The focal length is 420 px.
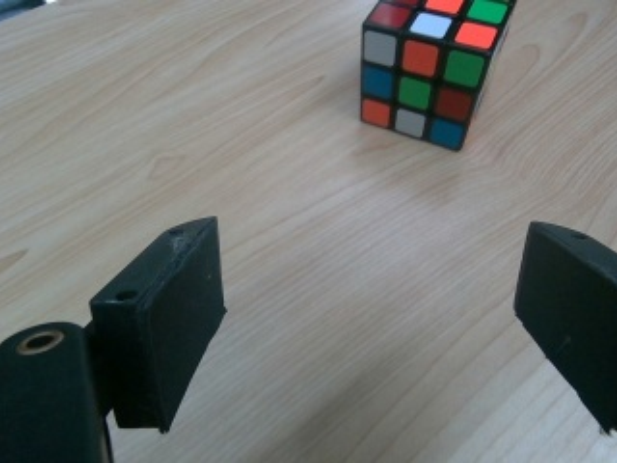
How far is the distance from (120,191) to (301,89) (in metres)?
0.112

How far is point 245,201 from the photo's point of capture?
20.3 centimetres

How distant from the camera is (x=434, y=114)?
0.196m

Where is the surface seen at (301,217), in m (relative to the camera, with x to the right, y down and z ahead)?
(-0.003, -0.007, 0.196)

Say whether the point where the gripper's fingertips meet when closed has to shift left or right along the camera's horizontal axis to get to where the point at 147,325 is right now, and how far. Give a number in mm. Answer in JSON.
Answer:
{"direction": "left", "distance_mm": 41}

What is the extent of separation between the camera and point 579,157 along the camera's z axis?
0.200 meters

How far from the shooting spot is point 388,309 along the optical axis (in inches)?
6.66

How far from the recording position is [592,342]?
0.239ft

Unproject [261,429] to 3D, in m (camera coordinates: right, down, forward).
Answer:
(-0.017, 0.071, 0.151)

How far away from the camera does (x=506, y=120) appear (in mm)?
216

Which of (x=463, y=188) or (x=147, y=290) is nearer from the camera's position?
(x=147, y=290)

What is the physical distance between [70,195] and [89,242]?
32 millimetres

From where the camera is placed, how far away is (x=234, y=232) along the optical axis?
0.637 feet

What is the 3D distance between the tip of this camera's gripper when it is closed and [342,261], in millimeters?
70

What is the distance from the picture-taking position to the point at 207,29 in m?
0.277

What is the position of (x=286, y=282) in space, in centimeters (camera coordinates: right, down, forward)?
(-0.9, 2.2, 17.9)

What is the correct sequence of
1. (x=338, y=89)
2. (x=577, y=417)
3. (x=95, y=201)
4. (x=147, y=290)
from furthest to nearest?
(x=338, y=89) > (x=95, y=201) > (x=577, y=417) > (x=147, y=290)

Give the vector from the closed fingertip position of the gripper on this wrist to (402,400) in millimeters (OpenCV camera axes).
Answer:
(18, 54, 38)

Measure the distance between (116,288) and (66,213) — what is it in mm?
163

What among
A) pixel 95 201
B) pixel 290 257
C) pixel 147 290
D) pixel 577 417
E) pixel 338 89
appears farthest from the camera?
pixel 338 89

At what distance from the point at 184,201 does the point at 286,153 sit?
0.056 meters

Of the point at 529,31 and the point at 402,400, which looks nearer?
the point at 402,400

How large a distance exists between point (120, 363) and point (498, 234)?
16.2 cm

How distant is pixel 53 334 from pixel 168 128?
0.184 meters

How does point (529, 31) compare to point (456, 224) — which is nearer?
point (456, 224)

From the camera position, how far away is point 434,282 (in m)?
0.173

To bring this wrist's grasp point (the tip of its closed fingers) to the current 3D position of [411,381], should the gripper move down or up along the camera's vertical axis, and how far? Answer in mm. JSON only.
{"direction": "down", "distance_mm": 48}
